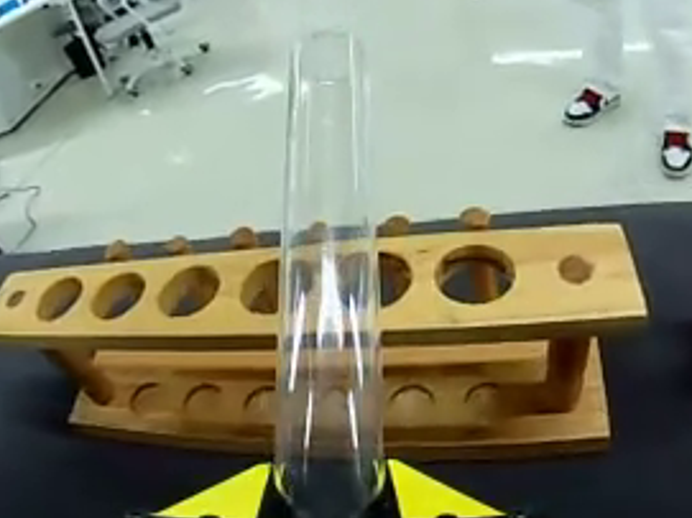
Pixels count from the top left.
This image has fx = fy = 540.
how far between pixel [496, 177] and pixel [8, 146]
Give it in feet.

I get 9.6 ft.

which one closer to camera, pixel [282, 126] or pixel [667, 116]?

That would be pixel [667, 116].

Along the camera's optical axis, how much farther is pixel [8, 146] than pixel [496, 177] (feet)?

It's 4.3 ft farther away.

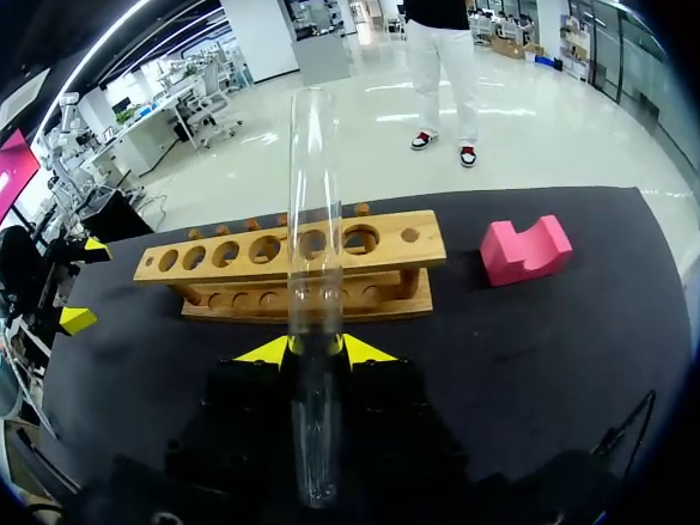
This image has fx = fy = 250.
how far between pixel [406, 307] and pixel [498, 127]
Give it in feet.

I get 7.4 ft.

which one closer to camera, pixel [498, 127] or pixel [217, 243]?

That would be pixel [217, 243].

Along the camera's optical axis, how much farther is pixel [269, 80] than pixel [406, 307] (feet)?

It's 11.4 ft farther away.

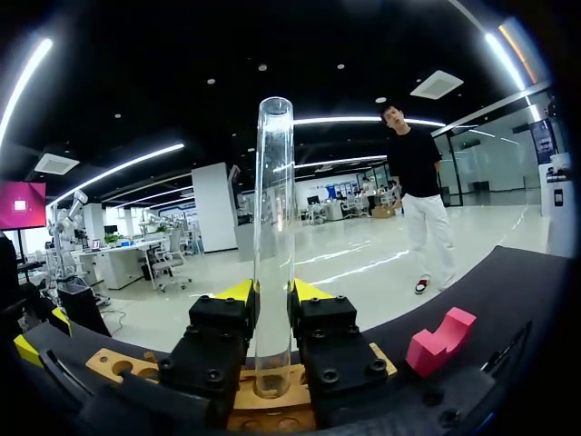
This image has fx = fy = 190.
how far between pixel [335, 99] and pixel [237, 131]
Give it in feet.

I get 6.8 ft.

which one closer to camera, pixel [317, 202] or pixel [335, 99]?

That would be pixel [335, 99].

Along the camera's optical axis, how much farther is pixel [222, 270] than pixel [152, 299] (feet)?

It's 4.1 ft farther away.

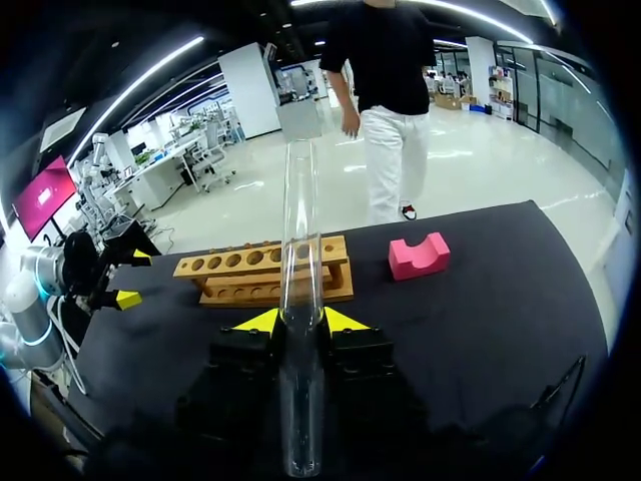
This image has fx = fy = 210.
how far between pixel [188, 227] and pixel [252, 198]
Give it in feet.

I get 2.7 ft.

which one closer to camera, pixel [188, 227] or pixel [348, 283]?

That would be pixel [348, 283].

